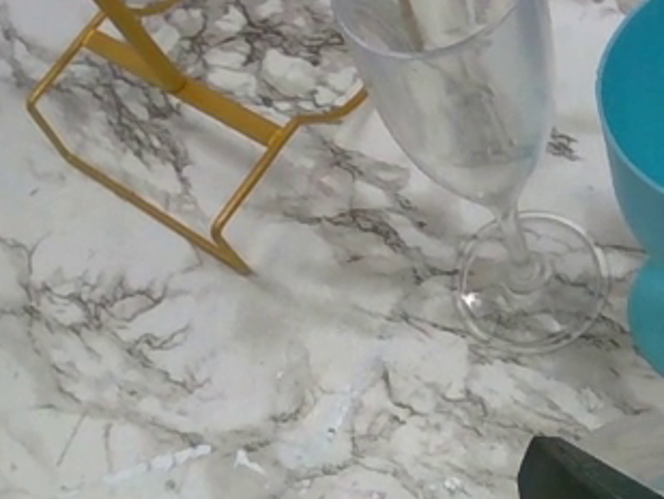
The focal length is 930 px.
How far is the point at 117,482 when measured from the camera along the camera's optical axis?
45.0 centimetres

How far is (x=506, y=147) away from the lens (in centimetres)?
28.2

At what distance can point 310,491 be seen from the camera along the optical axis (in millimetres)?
418

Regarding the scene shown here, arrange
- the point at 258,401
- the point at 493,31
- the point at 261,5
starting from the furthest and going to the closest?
the point at 261,5 → the point at 258,401 → the point at 493,31

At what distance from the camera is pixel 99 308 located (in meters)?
0.50

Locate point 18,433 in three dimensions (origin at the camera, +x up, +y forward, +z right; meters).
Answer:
(-0.098, 0.480, -0.167)

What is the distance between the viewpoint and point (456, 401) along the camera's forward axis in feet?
1.36

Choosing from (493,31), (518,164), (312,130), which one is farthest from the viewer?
(312,130)

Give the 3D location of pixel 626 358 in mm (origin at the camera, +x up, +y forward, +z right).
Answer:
(-47, 402, 125)

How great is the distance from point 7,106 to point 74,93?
1.93 inches

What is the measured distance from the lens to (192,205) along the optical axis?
0.51 metres

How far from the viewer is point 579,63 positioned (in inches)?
18.51

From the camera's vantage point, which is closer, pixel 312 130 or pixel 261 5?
pixel 312 130

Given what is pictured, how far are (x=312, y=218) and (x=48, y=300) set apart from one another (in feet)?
0.52

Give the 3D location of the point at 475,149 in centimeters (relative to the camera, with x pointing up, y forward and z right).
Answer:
(2.9, 28.0, 4.1)

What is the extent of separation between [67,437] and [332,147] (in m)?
0.20

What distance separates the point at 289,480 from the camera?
424 millimetres

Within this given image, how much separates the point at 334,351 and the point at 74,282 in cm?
16.1

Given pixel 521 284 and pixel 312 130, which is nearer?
pixel 521 284

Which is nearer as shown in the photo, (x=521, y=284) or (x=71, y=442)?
(x=521, y=284)

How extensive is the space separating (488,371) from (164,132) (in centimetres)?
23.5

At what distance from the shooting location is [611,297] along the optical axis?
416 mm

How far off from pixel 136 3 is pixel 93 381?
244mm
